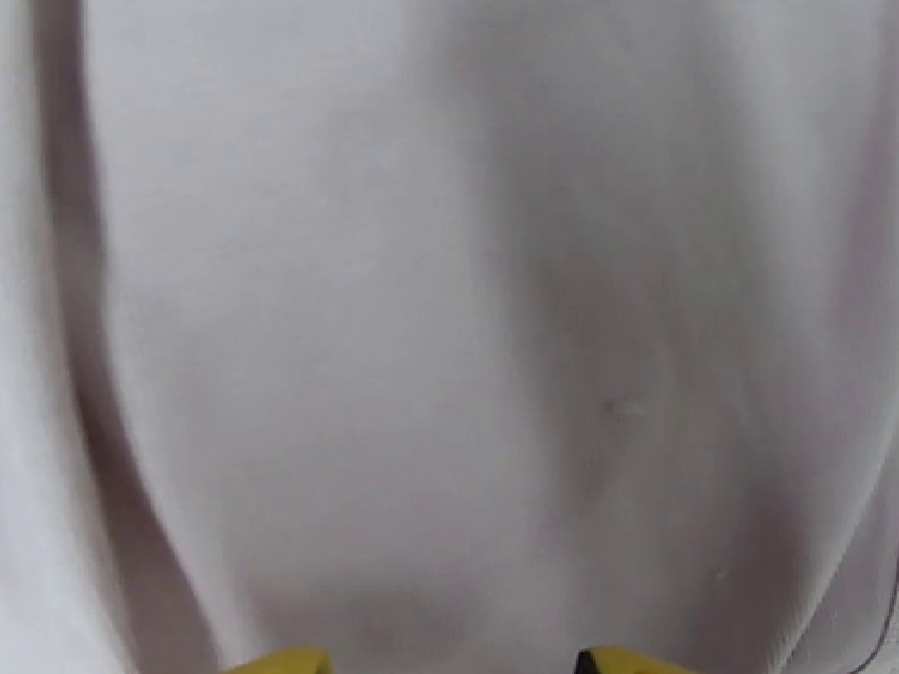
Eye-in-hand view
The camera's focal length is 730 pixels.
Q: What advance is still needed to bring the fingertips level with the fabric at 409,205?
A: 47 millimeters.
Q: You're trying to reach the fabric at 409,205. Move left or right?
A: Left.
Q: My camera shows the fabric at 409,205; should I move up or down in this frame to point straight at it?
A: Up.
